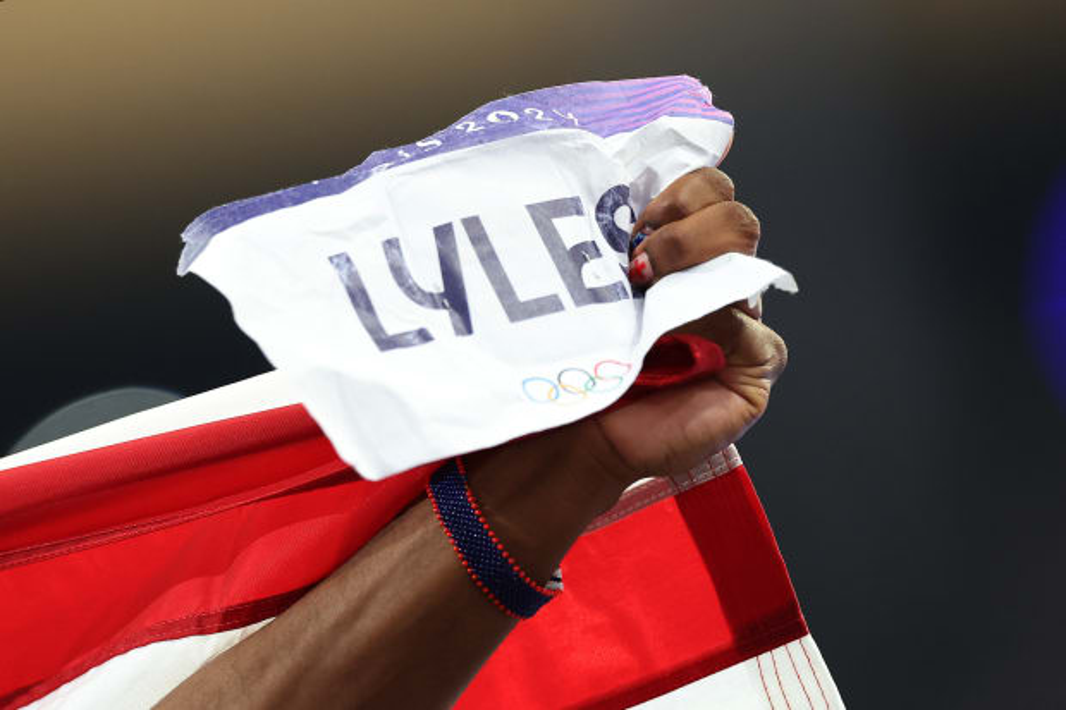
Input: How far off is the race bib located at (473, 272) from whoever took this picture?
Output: 52.9 cm
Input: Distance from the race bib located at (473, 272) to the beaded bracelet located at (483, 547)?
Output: 11.0 cm
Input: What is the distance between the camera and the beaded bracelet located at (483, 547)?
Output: 53.2 cm
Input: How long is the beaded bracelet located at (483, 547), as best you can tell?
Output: 6.9 cm
